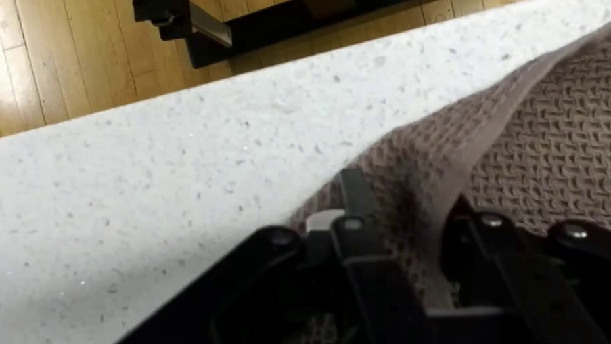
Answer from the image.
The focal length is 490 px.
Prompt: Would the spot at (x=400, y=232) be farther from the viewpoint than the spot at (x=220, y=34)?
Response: Nope

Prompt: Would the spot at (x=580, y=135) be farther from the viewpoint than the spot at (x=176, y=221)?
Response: Nope

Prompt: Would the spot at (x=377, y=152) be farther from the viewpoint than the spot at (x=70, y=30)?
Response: Nope

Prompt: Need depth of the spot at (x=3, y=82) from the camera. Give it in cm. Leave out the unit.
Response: 115.6

